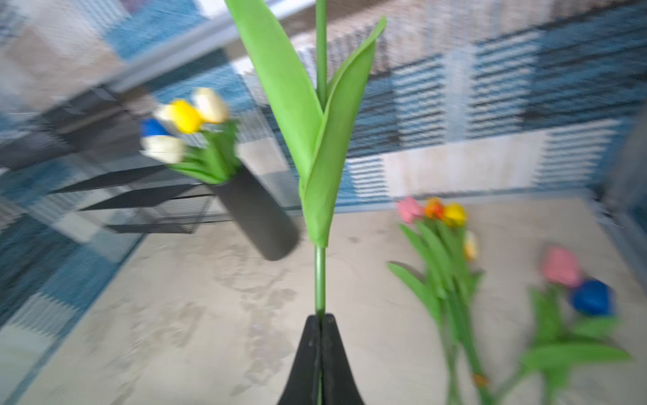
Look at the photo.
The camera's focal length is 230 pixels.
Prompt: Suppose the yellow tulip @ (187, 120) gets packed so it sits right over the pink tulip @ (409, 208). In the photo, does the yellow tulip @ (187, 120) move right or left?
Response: Right

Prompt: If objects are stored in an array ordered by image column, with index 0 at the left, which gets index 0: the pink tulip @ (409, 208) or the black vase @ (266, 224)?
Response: The black vase

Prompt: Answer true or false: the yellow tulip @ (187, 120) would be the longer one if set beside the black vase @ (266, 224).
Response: False

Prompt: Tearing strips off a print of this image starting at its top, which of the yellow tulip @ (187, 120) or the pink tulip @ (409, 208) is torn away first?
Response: The yellow tulip

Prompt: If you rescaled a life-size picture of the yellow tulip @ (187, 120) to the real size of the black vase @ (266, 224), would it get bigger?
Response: Yes

